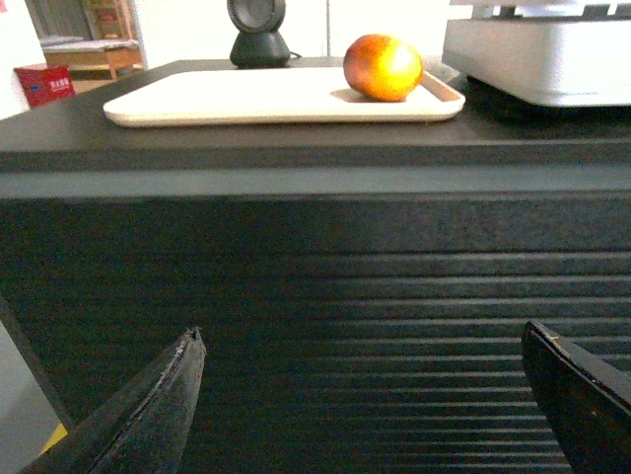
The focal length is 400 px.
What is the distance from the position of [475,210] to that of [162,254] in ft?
0.800

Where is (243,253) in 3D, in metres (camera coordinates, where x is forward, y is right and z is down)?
(0.310, -0.065, 0.007)

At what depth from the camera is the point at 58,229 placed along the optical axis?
1.000 ft

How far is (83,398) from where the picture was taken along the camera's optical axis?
40.4cm

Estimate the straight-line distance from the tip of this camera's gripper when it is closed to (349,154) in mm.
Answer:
193

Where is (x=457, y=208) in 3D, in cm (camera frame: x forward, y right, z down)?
(28.7, 9.6, -2.6)

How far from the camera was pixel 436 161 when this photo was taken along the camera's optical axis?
0.274 meters

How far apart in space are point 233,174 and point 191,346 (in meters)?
0.212

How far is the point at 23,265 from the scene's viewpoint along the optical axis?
0.318 m

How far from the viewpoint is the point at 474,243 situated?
302 millimetres

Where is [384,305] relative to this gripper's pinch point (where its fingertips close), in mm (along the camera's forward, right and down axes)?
(233, 40, 29)

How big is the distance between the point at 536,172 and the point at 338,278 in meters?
0.164

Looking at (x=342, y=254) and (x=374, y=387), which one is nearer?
(x=342, y=254)

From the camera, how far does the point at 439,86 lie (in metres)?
0.375

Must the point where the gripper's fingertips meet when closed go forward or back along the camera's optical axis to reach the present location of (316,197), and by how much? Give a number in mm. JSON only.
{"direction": "forward", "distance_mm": 187}

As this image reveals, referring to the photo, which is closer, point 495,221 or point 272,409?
point 495,221

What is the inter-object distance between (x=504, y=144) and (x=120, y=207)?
0.917 feet

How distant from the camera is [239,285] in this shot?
32.6cm

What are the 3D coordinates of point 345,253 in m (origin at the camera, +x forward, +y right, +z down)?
(0.306, 0.015, 0.007)

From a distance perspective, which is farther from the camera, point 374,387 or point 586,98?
point 374,387

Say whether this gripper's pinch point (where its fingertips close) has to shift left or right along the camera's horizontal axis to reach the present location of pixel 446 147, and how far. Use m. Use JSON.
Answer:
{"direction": "right", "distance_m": 0.073}

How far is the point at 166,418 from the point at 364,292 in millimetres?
262

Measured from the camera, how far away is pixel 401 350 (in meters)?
0.361

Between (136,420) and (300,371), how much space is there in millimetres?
314

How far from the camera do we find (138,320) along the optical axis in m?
0.351
